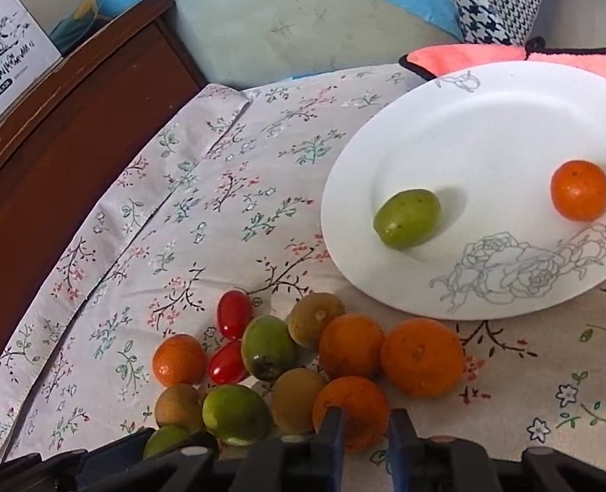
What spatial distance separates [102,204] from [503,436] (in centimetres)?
40.5

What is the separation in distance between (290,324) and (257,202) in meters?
0.15

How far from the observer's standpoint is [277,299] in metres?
0.26

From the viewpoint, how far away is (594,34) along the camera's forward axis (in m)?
0.88

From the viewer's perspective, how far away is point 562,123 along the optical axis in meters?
0.23

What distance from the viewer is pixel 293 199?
32.3 centimetres

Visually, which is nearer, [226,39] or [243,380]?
[243,380]

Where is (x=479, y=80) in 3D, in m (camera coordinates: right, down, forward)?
(0.118, -0.119, 0.284)

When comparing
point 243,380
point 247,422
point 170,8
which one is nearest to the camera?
point 247,422

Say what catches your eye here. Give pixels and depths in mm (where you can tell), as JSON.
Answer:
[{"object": "orange", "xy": [352, 412]}, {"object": "white plate", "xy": [346, 196], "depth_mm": 275}]

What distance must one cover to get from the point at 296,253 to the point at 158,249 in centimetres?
15.3

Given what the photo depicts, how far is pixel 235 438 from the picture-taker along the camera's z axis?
0.19m

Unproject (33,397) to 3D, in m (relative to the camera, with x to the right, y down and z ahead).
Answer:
(-0.251, 0.125, 0.343)

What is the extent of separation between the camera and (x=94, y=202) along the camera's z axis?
435 millimetres

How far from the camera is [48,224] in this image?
395mm

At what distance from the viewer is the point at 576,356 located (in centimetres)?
15.4

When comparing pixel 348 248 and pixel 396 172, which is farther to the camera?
pixel 396 172

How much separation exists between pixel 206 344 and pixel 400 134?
184mm
